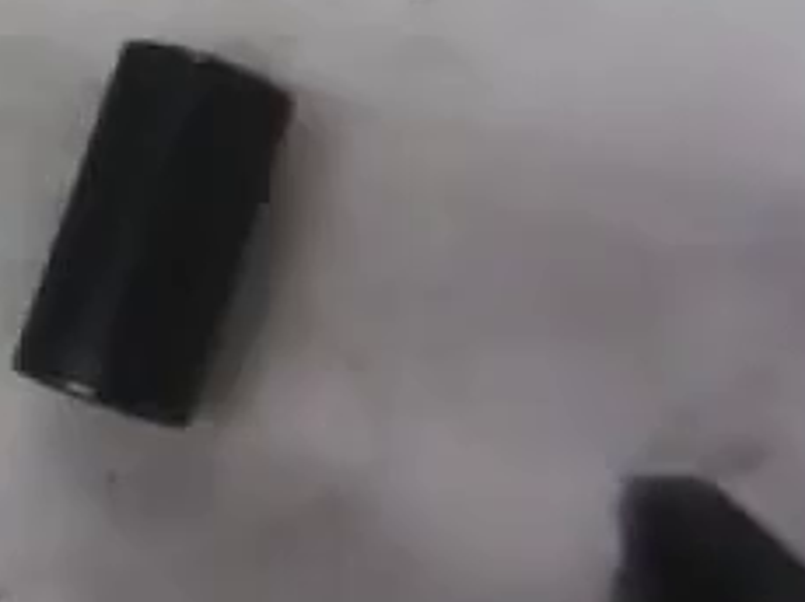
Q1. Actual length of the loose sleeve, please. I need it in centimetres. Reply in plain English.
A1. It's 3.5 centimeters long.

Q2. How wide is the loose sleeve, for grasping purposes, in centimetres? Reply in plain English.
A2. 1.8 centimeters

Q3. Depth reading at the loose sleeve, in centimetres? Reply in plain English.
A3. Estimated at 16.2 centimeters.

